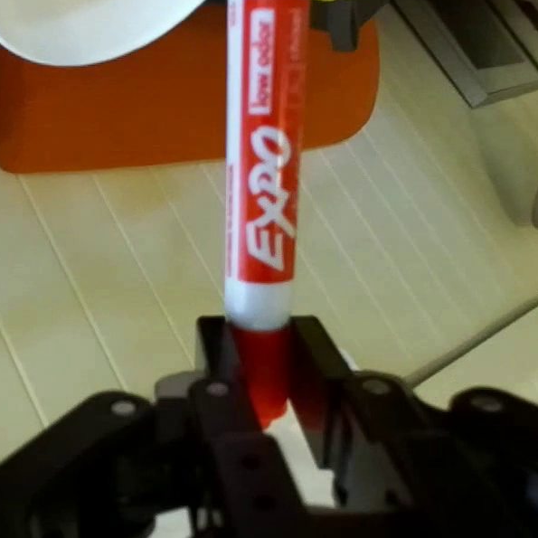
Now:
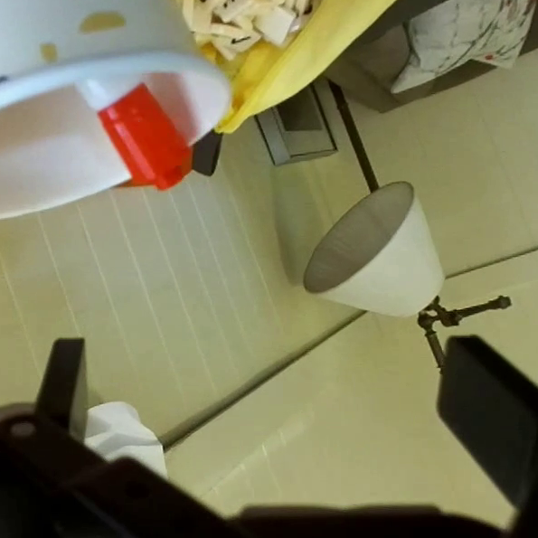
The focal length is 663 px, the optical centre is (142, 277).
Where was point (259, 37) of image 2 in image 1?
out of view
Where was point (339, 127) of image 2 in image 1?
out of view
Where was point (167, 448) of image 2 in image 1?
hidden
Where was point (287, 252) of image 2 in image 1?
[505, 193]
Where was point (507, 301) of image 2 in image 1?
out of view
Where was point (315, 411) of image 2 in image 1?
out of view
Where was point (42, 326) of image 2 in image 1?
hidden
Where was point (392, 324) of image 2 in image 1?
out of view
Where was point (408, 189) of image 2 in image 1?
out of view
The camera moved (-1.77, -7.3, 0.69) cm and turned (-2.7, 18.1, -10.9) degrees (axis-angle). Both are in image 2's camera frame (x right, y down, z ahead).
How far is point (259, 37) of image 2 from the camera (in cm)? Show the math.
Match in image 1: out of view, so can't triangulate
Depth by eye ≈ 34.0 cm
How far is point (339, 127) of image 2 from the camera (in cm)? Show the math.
Match in image 1: out of view, so can't triangulate
Depth by eye ≈ 195.8 cm
